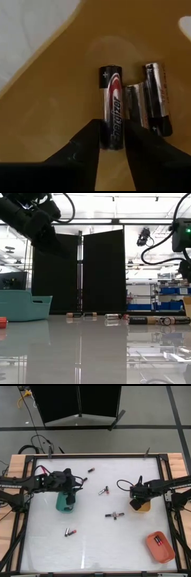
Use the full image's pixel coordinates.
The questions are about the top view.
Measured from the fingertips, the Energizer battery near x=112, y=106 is 1.7 cm away.
